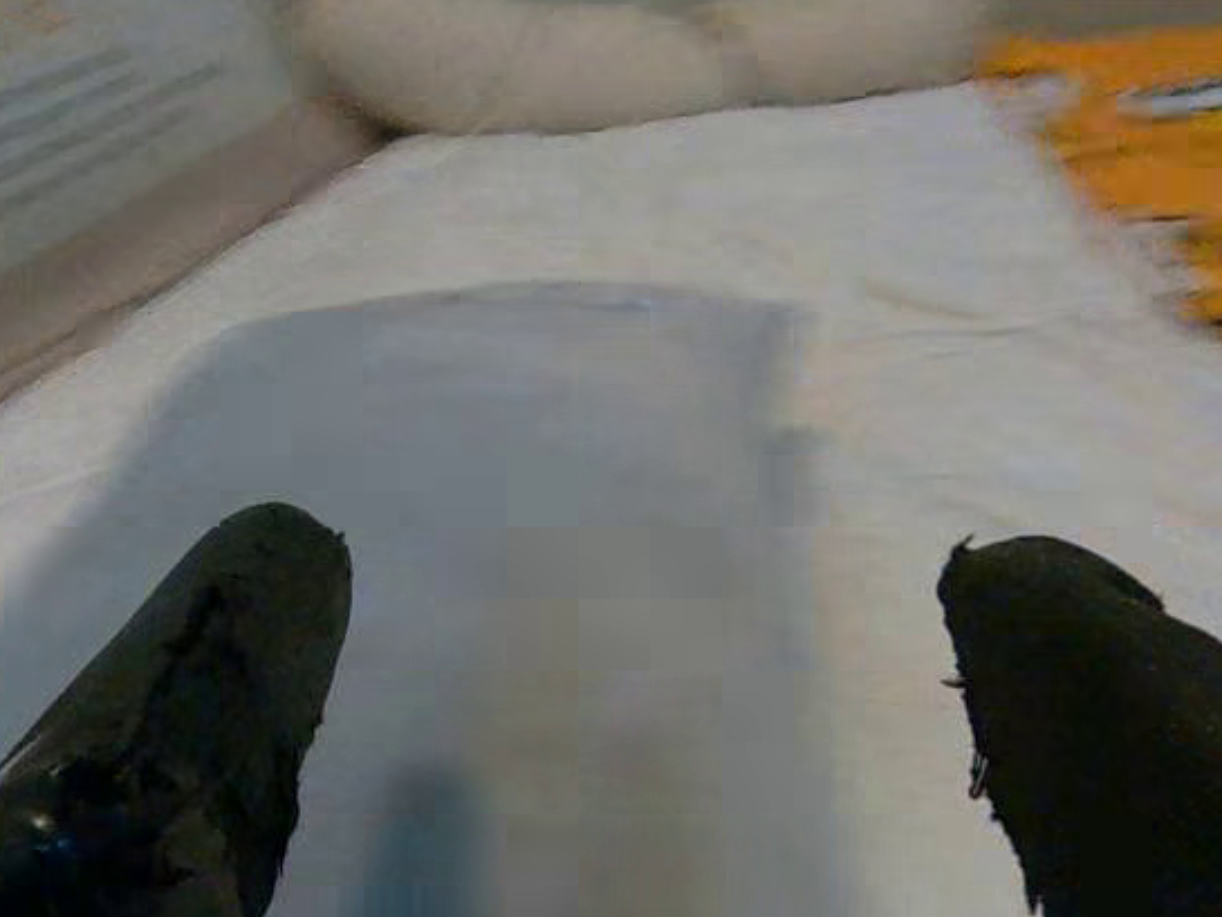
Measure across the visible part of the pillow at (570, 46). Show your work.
Physical span ≈ 70.0 cm
Endpoints: (305, 40), (970, 57)
Span in pixels = sqrt((970 - 305)^2 + (57 - 40)^2) = 665 px
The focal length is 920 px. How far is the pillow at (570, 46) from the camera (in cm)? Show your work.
Distance from the camera = focal length * physical span / span in pixels = 920 * 70.0 / 665 = 96.8 cm
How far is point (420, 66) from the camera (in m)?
0.990
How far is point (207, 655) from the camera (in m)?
0.073
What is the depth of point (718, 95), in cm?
94.8
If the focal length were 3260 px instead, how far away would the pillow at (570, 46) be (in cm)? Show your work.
Distance from the camera = focal length * physical span / span in pixels = 3260 * 70.0 / 665 = 343.2 cm
